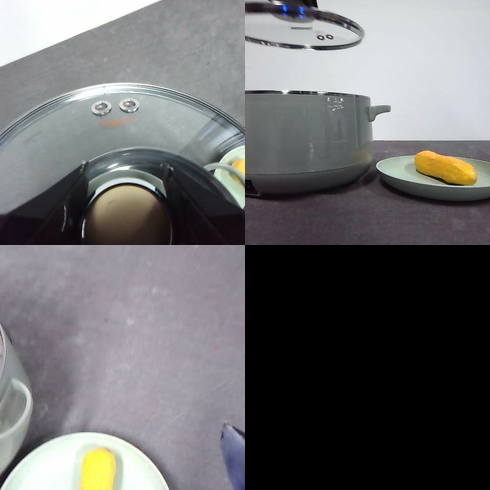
How much farther into the scene does pixel <92, 314> lie than the corn at <97, 484>?
A: 45 millimetres B: 198 millimetres C: 416 millimetres D: 94 millimetres
B

Roughly how far is the corn at <97, 484> from the steamer at <5, 405> in the actual scene?
A: 89 millimetres B: 130 millimetres C: 61 millimetres
B

Camera distance of pixel <132, 429>?
A: 734 millimetres B: 445 millimetres C: 269 millimetres D: 163 millimetres
B

Pixel <141, 252> from pixel <149, 346>, distance?
A: 148 millimetres B: 229 millimetres C: 61 millimetres D: 95 millimetres
B

